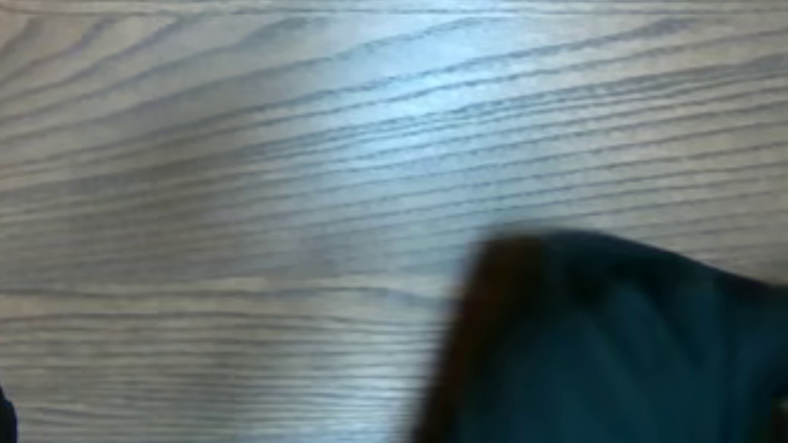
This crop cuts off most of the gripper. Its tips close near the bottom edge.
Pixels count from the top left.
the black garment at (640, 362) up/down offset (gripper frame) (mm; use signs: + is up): -172
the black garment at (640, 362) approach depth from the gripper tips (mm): 207
